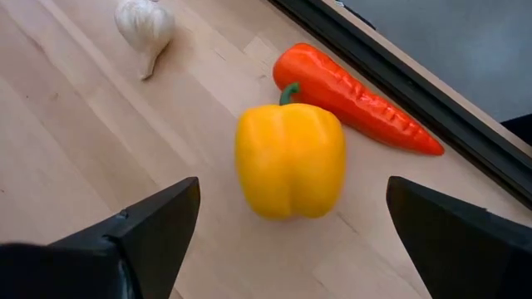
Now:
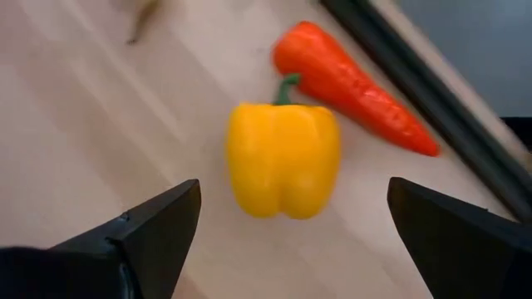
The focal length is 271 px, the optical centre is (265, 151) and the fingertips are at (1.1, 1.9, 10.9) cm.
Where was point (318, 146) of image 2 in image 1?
[324, 138]
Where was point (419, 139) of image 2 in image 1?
[419, 138]
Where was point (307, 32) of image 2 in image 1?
[302, 49]
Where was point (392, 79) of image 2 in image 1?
[385, 88]
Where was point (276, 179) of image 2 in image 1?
[285, 176]
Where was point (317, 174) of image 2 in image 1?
[325, 166]
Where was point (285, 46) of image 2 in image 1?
[283, 63]
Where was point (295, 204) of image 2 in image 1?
[306, 202]
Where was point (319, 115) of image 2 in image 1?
[321, 111]
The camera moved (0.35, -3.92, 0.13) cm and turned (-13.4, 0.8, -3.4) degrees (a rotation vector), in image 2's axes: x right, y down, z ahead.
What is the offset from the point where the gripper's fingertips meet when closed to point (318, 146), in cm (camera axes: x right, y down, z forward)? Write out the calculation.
In image 1: (324, 138)
Lens distortion: small
Without the rotation = (324, 138) rotated by (13.4, -0.8, 3.4) degrees = (325, 76)
Disparity in y = 76 - 146 = -70 px
Pixels from centre = 76 - 151 = -75 px
Depth = (focal length · move down - pixels from centre · move ahead) / disparity = (271 · (-3.92) - (-75) · 0.13) / (-70) = (-1062.32 - (-9.75)) / (-70) = -1052.57 / (-70) = 15.0 cm
Right of the camera = (x - centre x) · depth / focal length = (318 - 265) · 15.0 / 271 = 2.9 cm
Down from the camera = (y - centre y) · depth / focal length = (146 - 151) · 15.0 / 271 = -0.3 cm
From the fingertips = (right, down, depth) - fingertips = (2.9, -0.3, 15.0) - (1.1, 1.9, 10.9) = (1.8, -2.2, 4.1) cm
Is that point where the fingertips would close? no
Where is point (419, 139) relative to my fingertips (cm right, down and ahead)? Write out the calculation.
In image 1: (419, 138)
Lens distortion: small
Without the rotation = (419, 138) rotated by (13.4, -0.8, 3.4) degrees = (422, 82)
Disparity in y = 82 - 139 = -57 px
Pixels from centre = 82 - 151 = -69 px
Depth = (focal length · move down - pixels from centre · move ahead) / disparity = (271 · (-3.92) - (-69) · 0.13) / (-57) = (-1062.32 - (-8.97)) / (-57) = -1053.35 / (-57) = 18.5 cm
Right of the camera = (x - centre x) · depth / focal length = (419 - 265) · 18.5 / 271 = 10.5 cm
Down from the camera = (y - centre y) · depth / focal length = (139 - 151) · 18.5 / 271 = -0.8 cm
From the fingertips = (right, down, depth) - fingertips = (10.5, -0.8, 18.5) - (1.1, 1.9, 10.9) = (9.4, -2.7, 7.6) cm
Is that point where the fingertips would close? no
